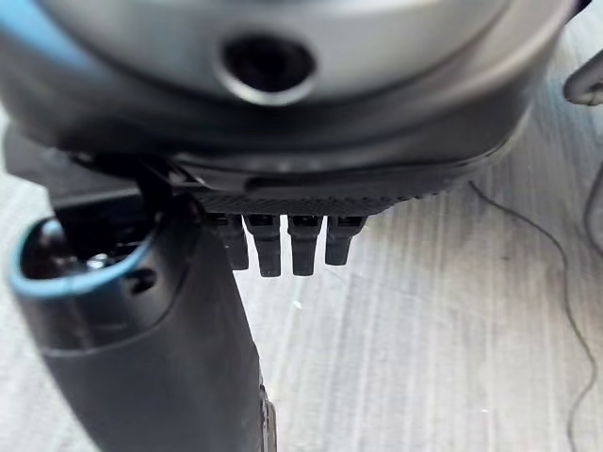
Is point <512, 348> in front of point <222, 361>, as seen from the camera?
A. No B. Yes
Answer: A.
Give the depth of point <423, 249> relative to the camera.
A. 34.4 cm B. 74.3 cm
Answer: B.
How far is it from point <157, 404> over to point <384, 405>?
A. 37.5 cm B. 66.8 cm
Answer: B.
For this image, is point <384, 405> less than 32 cm away from the camera?
A. Yes B. No
Answer: B.
Please report how much more distance separates the camera from point <341, 271> than from point <35, 120>.
A. 113.9 cm B. 62.3 cm
Answer: B.
Estimate the distance from the camera to point <157, 404>.
A. 1.9 cm B. 12.5 cm C. 6.7 cm D. 3.6 cm
Answer: C.
Compute the norm of the vector from point <35, 120> to point <423, 249>.
A. 78.6 cm B. 262.8 cm C. 43.0 cm D. 143.8 cm
Answer: A.
Distance of point <512, 348> relative to point <222, 361>?
A. 88.8 cm B. 140.8 cm
Answer: A.
